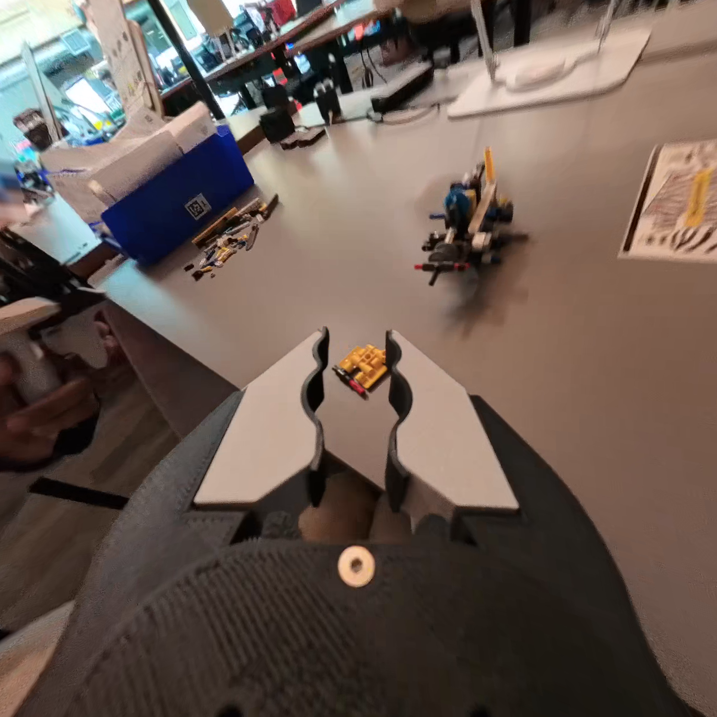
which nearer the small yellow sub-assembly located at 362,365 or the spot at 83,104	The small yellow sub-assembly located at 362,365.
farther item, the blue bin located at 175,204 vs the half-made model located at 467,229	The blue bin.
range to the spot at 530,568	5.3 cm.
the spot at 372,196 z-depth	41.6 cm.
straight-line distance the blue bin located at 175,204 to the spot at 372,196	36.8 cm.
